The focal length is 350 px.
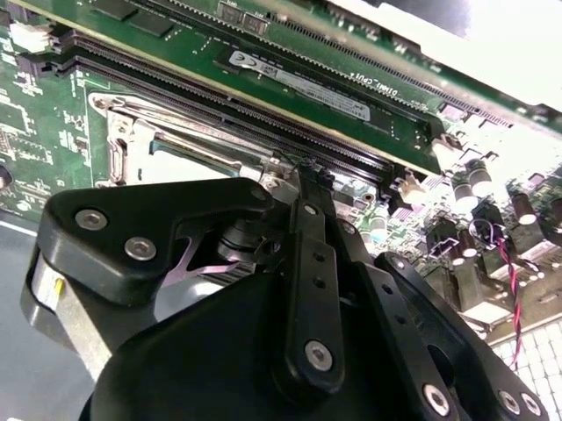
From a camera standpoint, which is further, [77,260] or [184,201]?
[184,201]

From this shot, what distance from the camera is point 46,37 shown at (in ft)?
0.378

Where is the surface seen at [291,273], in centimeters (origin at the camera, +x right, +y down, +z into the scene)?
(0.3, 1.5, 8.2)

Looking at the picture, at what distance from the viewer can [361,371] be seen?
72 millimetres

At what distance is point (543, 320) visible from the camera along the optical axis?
14.7 cm

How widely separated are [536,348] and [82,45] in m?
0.222

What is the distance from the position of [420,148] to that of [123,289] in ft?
0.313

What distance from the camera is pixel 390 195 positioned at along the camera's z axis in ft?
0.460

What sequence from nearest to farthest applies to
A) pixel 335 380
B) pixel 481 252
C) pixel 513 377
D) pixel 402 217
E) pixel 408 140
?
pixel 335 380, pixel 513 377, pixel 408 140, pixel 402 217, pixel 481 252

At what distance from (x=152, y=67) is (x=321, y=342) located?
0.378 feet

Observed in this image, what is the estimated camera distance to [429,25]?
0.149 ft

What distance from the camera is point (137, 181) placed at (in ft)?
0.564

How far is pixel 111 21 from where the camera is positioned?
98 mm

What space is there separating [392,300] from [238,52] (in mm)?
87

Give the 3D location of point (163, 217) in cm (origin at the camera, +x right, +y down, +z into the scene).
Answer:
(-2.8, 0.2, 8.4)

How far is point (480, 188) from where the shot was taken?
13.7 centimetres

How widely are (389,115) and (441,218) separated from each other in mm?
69

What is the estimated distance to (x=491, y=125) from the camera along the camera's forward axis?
0.415 ft

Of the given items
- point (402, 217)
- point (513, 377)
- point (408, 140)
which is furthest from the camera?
point (402, 217)

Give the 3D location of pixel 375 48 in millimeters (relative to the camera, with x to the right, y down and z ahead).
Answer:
(13, -22, 48)

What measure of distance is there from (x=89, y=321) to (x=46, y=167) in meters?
0.157

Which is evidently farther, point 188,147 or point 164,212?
point 188,147

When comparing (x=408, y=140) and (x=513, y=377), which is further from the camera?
(x=408, y=140)
